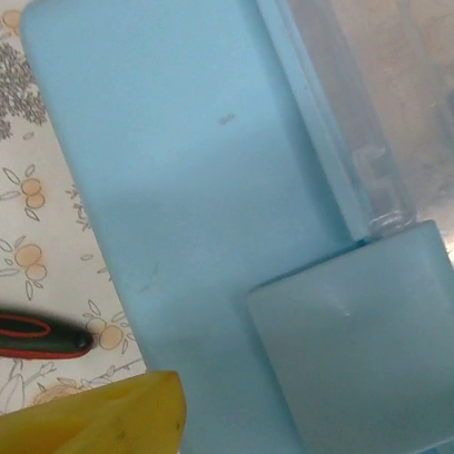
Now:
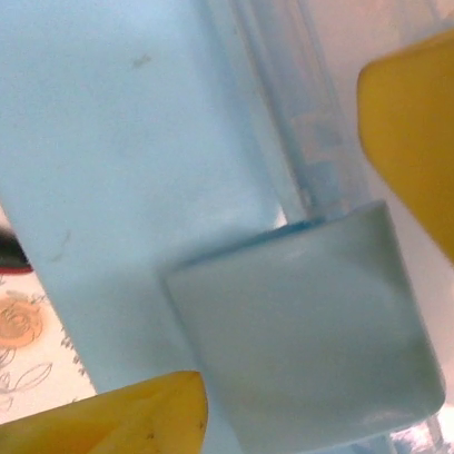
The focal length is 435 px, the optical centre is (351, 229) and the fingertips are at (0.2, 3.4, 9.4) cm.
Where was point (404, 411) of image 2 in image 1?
out of view
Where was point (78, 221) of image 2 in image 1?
[165, 255]
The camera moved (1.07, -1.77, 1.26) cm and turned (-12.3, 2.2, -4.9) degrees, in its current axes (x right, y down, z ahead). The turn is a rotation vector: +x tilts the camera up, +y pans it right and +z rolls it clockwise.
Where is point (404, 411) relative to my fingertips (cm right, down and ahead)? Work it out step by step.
Same point in image 1: out of view, so can't triangulate
Depth ≈ 9.3 cm
Right of the camera = (x − centre x) × depth / focal length = (404 − 351) × 9.3 / 435 = 1.1 cm
Down from the camera = (y − centre y) × depth / focal length = (411 − 229) × 9.3 / 435 = 3.9 cm
Offset = (right, down, depth) − fingertips = (1.1, 3.9, 9.3) − (0.2, 3.4, 9.4) = (0.9, 0.5, -0.1) cm
Between the fingers? yes
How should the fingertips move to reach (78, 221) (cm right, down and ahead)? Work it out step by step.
Same point in image 1: (165, 255)
Lens distortion: small
Without the rotation = (165, 255) rotated by (12.3, -2.2, 4.9) degrees = (144, 143)
Parallax in y = 143 − 221 = -78 px
Pixels from centre = 143 − 229 = -86 px
Depth = (focal length × move down − pixels from centre × move ahead) / parallax = (435 × (-1.77) − (-86) × 1.26) / (-78) = (-769.95 − (-108.36)) / (-78) = -661.59 / (-78) = 8.5 cm
Right of the camera = (x − centre x) × depth / focal length = (78 − 351) × 8.5 / 435 = -5.3 cm
Down from the camera = (y − centre y) × depth / focal length = (221 − 229) × 8.5 / 435 = -0.2 cm
Offset = (right, down, depth) − fingertips = (-5.3, -0.2, 8.5) − (0.2, 3.4, 9.4) = (-5.5, -3.6, -0.9) cm
Between the fingers? no
